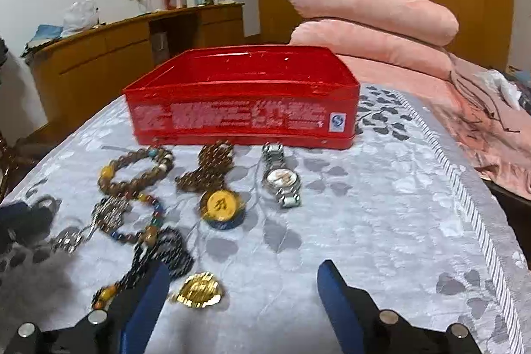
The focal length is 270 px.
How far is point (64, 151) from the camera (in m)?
0.304
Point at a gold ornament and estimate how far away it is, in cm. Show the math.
Position in the image: (198, 290)
Endpoints: (192, 274), (201, 309)
Size in the image = sqrt((201 - 192)**2 + (309 - 274)**2) = 36 px
Actual size ~ 2.1 cm
Depth = focal length * actual size / size in the image = 270 * 2.1 / 36 = 15.8 cm
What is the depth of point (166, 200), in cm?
21.3
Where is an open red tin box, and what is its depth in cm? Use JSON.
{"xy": [243, 107], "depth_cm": 24.1}
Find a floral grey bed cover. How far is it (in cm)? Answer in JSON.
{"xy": [394, 219], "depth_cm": 18.0}
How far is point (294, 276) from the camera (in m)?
0.154
